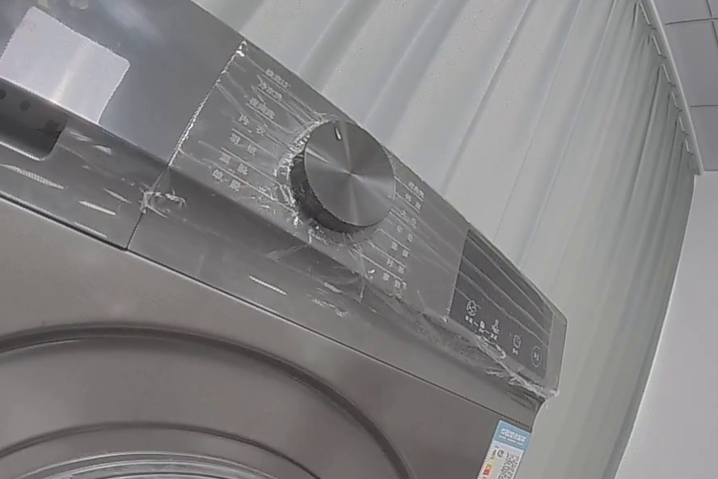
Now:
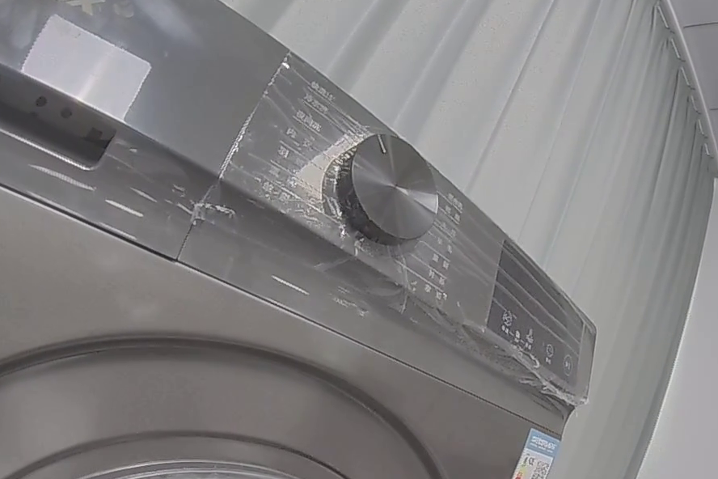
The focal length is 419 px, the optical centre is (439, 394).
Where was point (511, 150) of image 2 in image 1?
[488, 146]
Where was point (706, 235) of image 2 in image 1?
[685, 231]
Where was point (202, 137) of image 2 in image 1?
[158, 128]
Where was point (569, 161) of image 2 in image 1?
[547, 157]
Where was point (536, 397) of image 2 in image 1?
[504, 389]
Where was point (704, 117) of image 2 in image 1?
[684, 115]
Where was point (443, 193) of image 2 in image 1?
[402, 181]
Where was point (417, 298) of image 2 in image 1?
[375, 287]
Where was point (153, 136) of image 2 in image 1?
[105, 126]
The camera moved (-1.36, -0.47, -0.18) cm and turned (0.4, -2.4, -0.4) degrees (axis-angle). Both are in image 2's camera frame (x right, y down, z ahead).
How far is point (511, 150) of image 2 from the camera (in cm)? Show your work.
Same point in image 1: (488, 146)
Lens distortion: too large to triangulate
Estimated depth ≈ 106.9 cm
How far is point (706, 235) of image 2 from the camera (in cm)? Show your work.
Same point in image 1: (685, 231)
Lens distortion: too large to triangulate
Estimated depth ≈ 245.1 cm
